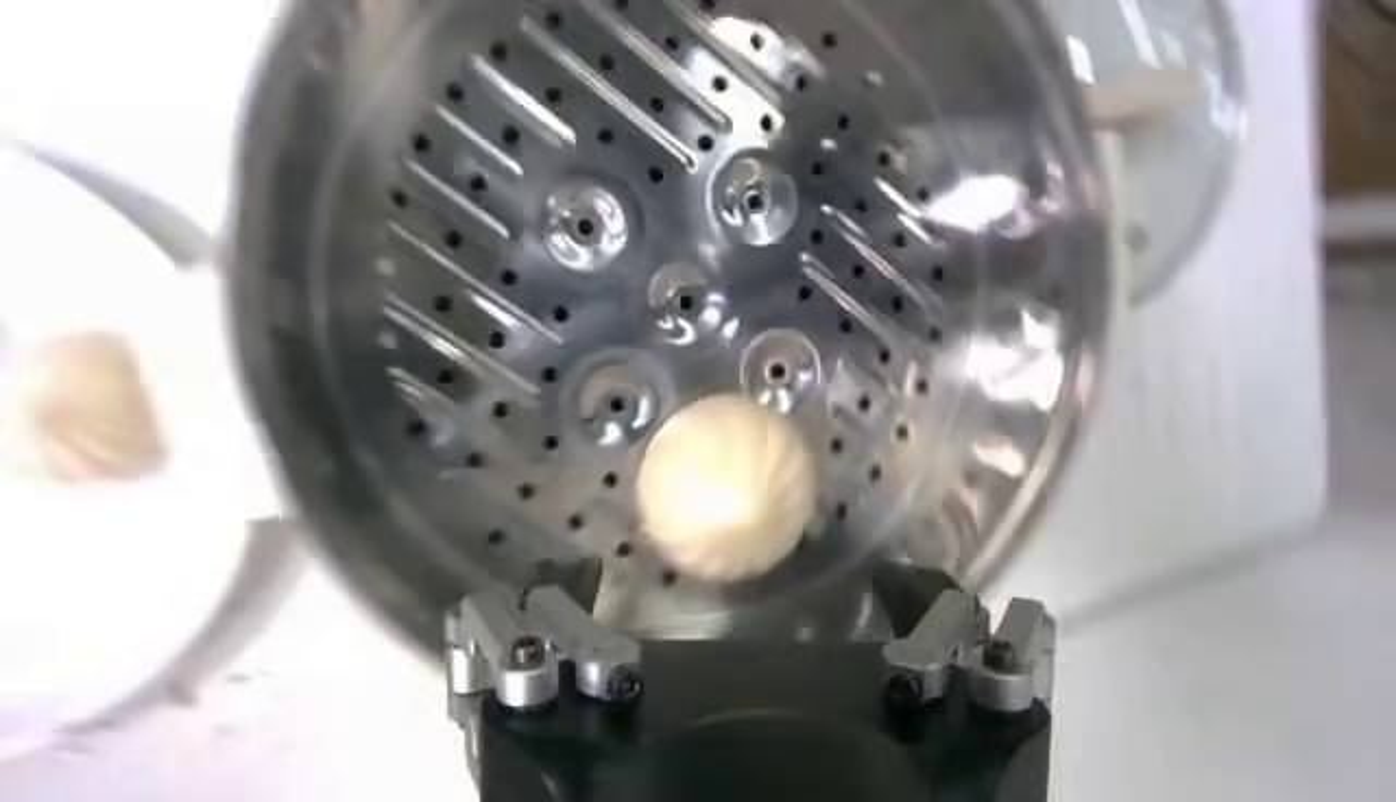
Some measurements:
Prompt: Can I get the width of the baozi at (727, 489)? Roughly is fine. Tell me briefly.
Response: Just about 77 mm.

Prompt: Let me check the distance from the tray at (657, 221) to the baozi at (727, 489). Roughly is fine. Tell me briefly.
Response: Estimated: 114 mm.

